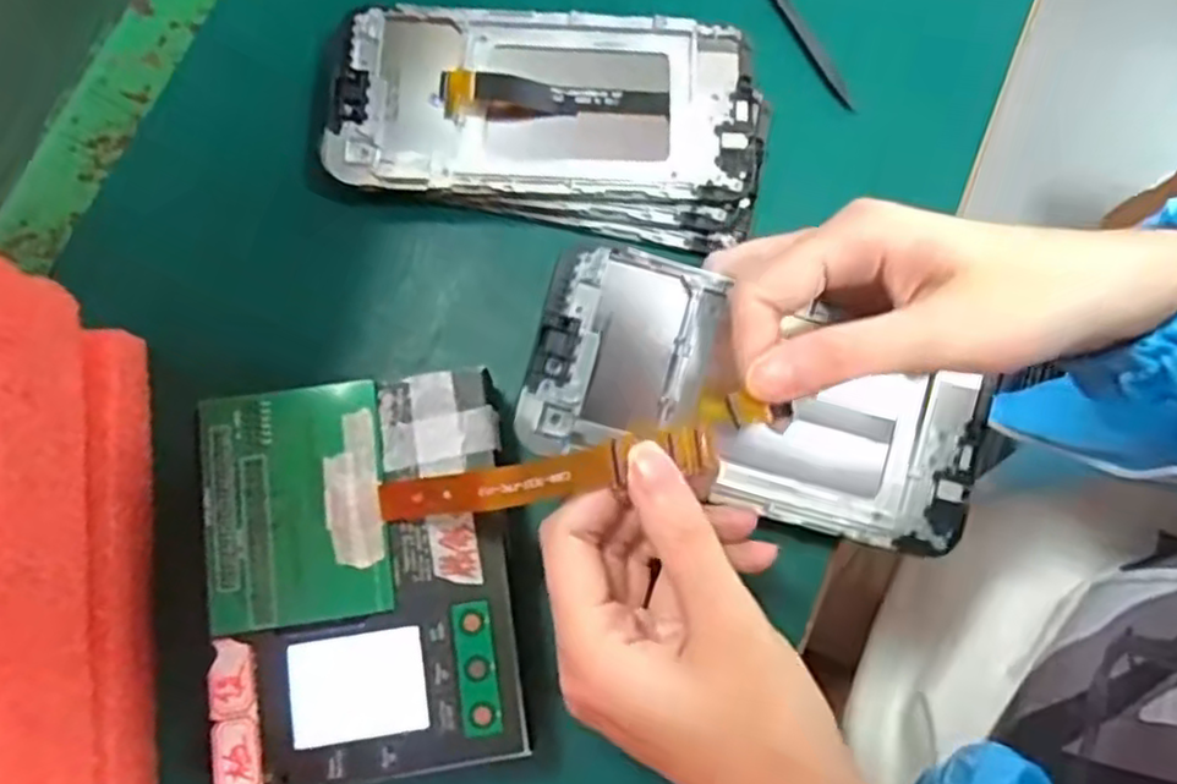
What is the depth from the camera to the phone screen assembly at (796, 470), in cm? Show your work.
Opposite edges: (534, 337), (976, 465)
True size across the view ≈ 15.6 cm
Size in pixels = √((976 - 534)² + (465 - 337)²) = 460 px
Focal length ≈ 830 px
Distance = focal length · true size / size in pixels = 830 · 15.6 / 460 = 28.1 cm
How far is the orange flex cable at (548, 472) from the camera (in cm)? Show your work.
Opposite edges: (379, 504), (715, 448)
True size across the view ≈ 10.5 cm
Size in pixels = √((715 - 379)² + (504 - 448)²) = 341 px
Distance = focal length · true size / size in pixels = 830 · 10.5 / 341 = 25.6 cm
